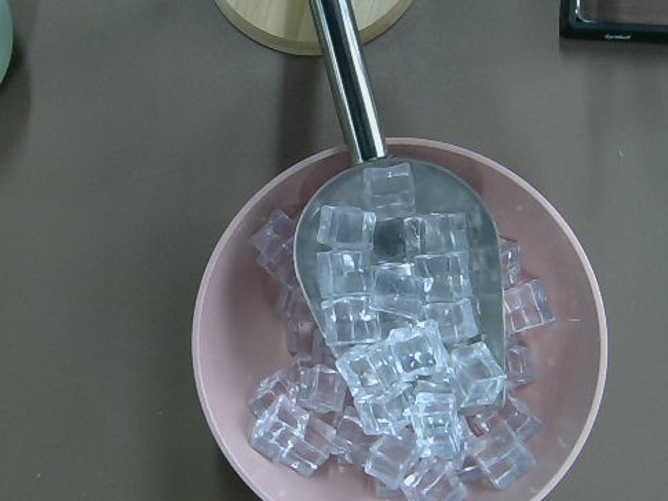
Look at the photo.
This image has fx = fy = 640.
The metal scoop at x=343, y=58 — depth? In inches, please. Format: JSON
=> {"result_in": 11}
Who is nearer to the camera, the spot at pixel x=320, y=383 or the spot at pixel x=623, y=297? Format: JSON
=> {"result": "spot at pixel x=320, y=383"}
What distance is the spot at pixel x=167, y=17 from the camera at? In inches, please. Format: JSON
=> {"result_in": 16}
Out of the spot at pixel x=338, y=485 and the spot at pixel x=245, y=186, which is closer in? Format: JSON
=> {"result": "spot at pixel x=338, y=485"}
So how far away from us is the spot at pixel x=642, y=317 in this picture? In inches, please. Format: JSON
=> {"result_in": 16}
